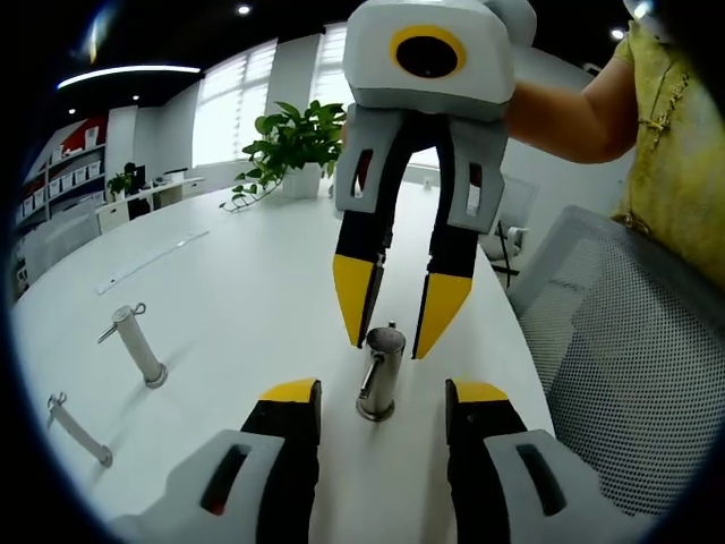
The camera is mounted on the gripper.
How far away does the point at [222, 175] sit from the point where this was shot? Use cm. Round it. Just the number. 262
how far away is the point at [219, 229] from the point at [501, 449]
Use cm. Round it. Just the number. 57
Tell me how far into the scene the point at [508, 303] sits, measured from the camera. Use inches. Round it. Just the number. 11
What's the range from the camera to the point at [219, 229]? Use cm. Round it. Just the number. 43
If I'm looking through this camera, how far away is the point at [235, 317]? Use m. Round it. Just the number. 0.20
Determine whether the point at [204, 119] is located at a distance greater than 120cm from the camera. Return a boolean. true
